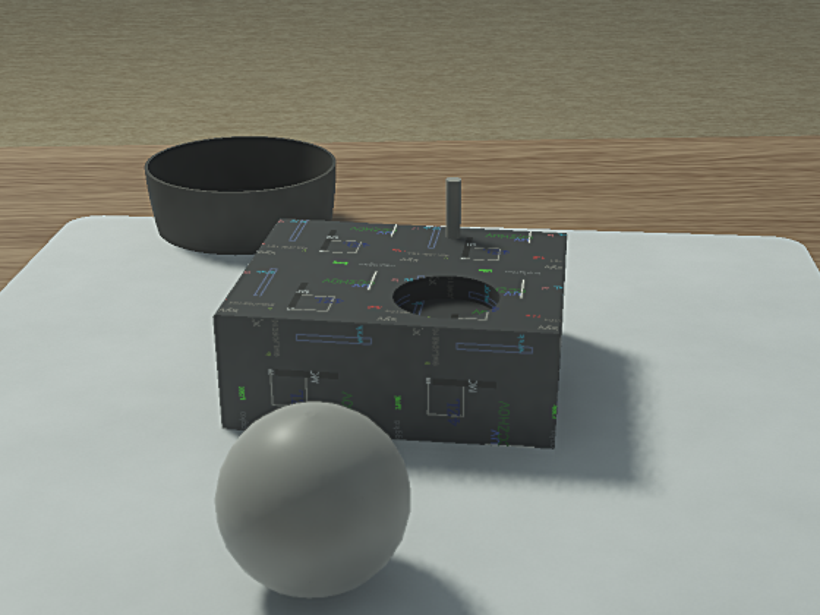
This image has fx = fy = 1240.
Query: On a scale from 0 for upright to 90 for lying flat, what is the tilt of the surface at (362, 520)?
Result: 14 degrees.
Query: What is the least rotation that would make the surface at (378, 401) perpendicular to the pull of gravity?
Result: 90 degrees.
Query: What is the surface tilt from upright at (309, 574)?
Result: 15 degrees.
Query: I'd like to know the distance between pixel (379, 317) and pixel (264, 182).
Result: 11in.
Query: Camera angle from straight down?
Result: 66 degrees.
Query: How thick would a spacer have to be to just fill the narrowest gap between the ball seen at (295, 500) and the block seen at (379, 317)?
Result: 2in.
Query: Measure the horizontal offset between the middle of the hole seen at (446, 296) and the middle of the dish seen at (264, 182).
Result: 9in.
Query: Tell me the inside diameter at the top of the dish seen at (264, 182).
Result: 4in.
